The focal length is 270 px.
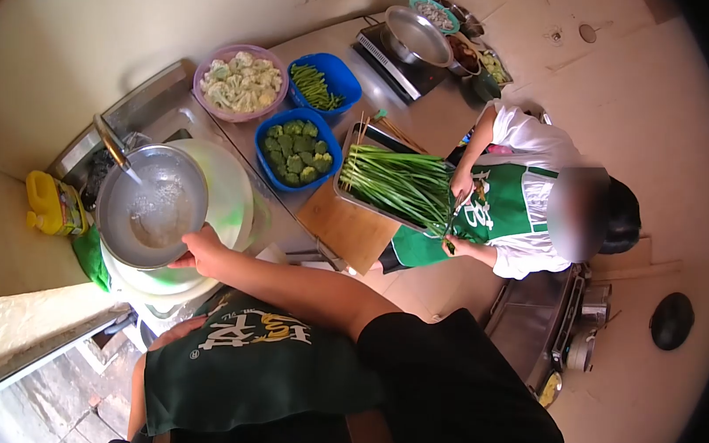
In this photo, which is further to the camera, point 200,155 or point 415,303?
point 415,303

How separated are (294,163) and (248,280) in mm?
371

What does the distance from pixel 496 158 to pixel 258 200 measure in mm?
759

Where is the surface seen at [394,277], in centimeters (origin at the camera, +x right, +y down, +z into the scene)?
(27.2, 37.6, 177.9)

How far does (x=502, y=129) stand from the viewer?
705 mm

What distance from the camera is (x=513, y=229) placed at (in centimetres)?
74.6

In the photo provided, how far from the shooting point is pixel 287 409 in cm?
16.6

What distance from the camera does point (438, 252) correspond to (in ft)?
4.25

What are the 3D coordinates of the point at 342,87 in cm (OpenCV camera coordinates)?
(-2.9, -41.6, 76.6)

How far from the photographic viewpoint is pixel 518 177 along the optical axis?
0.68m

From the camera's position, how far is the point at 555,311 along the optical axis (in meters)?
1.66

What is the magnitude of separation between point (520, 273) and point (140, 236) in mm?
1111

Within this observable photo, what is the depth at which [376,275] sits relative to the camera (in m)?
1.77

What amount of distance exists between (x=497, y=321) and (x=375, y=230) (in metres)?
2.25

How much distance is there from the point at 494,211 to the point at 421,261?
0.61 metres

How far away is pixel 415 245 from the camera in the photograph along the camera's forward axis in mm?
1305

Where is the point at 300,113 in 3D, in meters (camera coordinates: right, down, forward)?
(-0.142, -0.291, 0.678)

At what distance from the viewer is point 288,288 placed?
371 mm

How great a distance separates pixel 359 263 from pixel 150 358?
0.62 m
